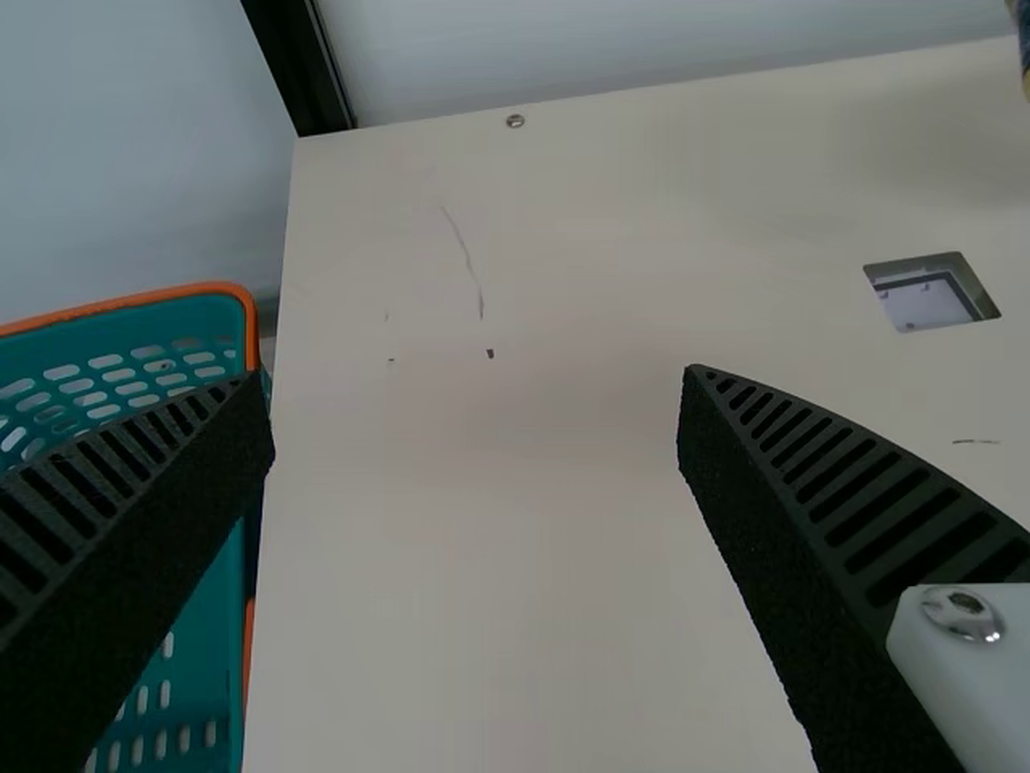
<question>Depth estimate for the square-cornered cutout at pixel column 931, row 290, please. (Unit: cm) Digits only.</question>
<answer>37</answer>
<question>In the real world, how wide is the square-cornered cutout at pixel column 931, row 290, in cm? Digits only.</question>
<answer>6</answer>
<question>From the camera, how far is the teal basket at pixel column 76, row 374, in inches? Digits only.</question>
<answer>19</answer>
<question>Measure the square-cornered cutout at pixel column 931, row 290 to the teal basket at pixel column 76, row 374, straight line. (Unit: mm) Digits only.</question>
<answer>612</answer>
